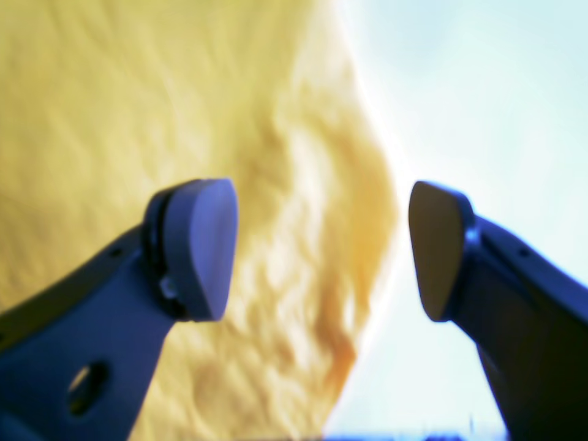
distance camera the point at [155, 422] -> roughly 0.191 metres
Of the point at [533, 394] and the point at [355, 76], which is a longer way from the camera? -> the point at [355, 76]
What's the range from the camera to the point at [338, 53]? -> roughly 0.181 metres
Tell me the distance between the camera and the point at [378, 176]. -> roughly 0.181 metres
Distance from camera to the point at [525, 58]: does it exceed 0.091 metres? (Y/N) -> Y
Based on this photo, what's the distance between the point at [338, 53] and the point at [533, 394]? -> roughly 0.175 metres
